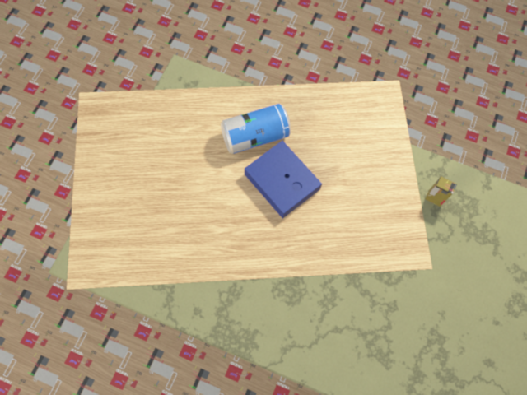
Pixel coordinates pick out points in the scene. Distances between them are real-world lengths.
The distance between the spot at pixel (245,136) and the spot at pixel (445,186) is 0.37 metres.
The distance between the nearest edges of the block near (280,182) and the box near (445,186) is 0.20 metres.
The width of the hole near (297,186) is 0.02 metres.
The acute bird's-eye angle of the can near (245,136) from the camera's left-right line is 20°.
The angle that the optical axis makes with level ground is 69°.
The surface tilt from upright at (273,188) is 90°.
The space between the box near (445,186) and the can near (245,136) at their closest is 0.28 metres.
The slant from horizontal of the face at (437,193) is 90°.
